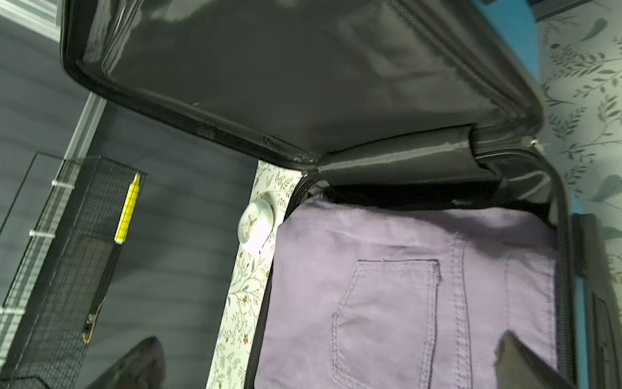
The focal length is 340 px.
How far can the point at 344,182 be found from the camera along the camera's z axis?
470 mm

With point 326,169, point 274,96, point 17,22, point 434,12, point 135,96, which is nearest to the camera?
point 434,12

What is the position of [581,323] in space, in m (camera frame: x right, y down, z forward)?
(0.184, 0.081, 0.223)

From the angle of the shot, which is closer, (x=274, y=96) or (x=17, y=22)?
(x=274, y=96)

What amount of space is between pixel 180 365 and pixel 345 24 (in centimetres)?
81.8

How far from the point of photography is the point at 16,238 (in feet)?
2.096

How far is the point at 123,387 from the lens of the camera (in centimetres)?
8.3

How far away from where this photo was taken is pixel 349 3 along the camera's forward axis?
0.190 metres

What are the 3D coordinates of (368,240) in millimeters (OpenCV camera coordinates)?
(65, 47, 380)

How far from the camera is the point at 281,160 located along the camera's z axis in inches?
19.96

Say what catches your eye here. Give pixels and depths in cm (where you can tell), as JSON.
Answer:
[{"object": "yellow pen", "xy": [127, 211], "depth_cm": 62.2}, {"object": "small white clock", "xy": [255, 221], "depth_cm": 75.2}, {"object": "black wire basket", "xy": [60, 289]}]

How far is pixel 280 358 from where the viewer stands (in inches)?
17.29

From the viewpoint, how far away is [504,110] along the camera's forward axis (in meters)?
0.257

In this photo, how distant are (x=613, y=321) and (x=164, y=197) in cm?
79.4

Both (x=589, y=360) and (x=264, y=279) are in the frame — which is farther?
(x=264, y=279)

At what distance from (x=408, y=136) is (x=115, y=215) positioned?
55.8 centimetres

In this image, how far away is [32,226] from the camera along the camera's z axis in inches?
25.66

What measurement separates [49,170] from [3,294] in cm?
20.9
